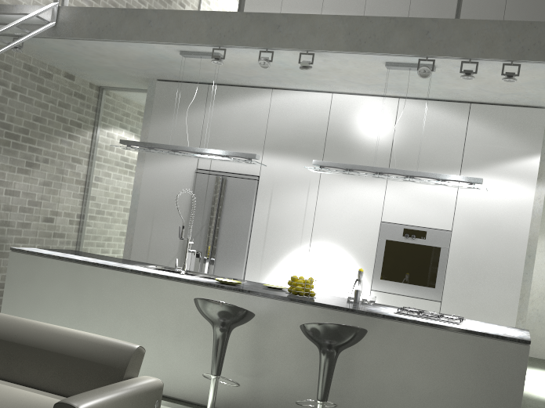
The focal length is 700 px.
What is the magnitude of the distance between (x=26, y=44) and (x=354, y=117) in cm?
346

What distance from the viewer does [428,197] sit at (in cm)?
688

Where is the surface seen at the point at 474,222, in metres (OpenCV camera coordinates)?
(1.94, 0.18, 6.72)

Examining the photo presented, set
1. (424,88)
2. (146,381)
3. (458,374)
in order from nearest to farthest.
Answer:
(146,381) < (458,374) < (424,88)

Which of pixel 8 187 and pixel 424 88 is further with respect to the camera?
pixel 8 187

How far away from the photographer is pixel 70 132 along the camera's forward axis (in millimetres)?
8581

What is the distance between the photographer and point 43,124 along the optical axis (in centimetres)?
810

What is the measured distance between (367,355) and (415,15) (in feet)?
18.6

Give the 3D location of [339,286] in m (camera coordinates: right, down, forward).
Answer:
(0.68, 0.84, 7.11)

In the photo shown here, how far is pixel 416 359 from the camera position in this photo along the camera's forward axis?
4.93 metres

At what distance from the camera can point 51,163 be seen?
830 cm

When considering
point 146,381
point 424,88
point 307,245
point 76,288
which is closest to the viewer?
point 146,381

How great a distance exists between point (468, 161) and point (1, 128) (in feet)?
16.0

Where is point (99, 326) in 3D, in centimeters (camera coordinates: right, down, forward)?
(-146, 103, 582)

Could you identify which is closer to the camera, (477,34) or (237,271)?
(477,34)

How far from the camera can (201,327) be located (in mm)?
5509

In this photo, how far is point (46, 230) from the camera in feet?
27.4

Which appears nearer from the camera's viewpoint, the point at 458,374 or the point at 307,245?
the point at 458,374

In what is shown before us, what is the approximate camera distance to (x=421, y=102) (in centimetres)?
699

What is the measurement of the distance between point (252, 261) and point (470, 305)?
89.9 inches

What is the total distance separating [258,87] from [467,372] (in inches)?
159

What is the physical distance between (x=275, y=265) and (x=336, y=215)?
0.84m

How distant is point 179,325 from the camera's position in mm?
5575
